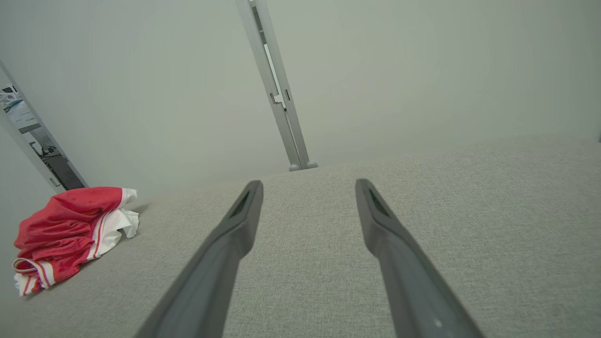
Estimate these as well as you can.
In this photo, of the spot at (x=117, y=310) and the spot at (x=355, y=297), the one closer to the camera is the spot at (x=355, y=297).
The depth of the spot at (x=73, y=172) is 40in.
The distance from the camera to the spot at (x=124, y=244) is 16in.
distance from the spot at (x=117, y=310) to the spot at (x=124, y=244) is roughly 6in
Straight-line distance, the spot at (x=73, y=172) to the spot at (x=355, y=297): 53in.
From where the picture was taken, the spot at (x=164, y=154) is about 36in away.
